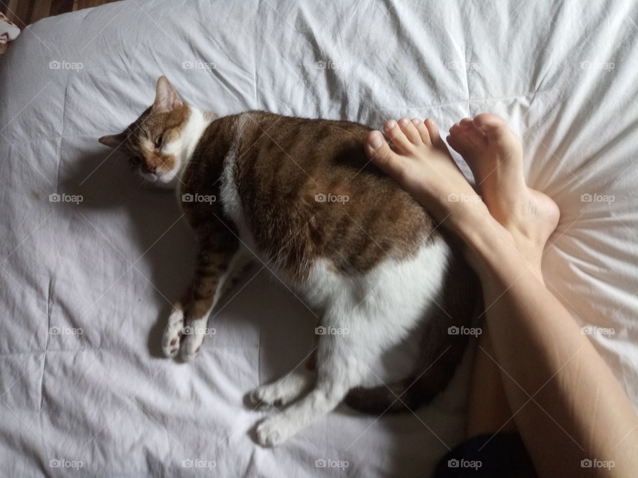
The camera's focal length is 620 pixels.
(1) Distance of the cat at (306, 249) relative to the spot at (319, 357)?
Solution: 0.124 metres.
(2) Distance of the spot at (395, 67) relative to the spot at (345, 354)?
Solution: 0.381 metres.
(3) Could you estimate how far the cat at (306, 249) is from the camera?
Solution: 0.718 metres.
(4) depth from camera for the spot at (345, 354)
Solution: 0.690 metres.
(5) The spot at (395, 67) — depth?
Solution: 0.812 metres.
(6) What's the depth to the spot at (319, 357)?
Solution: 0.705 metres.
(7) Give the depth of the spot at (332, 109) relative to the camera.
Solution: 0.828 metres.
